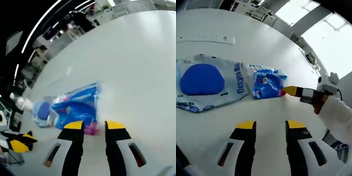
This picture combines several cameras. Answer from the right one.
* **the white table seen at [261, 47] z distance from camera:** 32.6 centimetres.
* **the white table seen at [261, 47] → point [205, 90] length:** 29.8 centimetres.
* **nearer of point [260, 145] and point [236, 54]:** Point [260, 145].
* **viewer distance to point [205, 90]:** 12.0 centimetres.
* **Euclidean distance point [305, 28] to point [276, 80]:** 266.6 centimetres.
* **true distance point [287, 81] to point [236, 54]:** 22.6 centimetres.
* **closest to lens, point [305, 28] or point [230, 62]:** Point [230, 62].
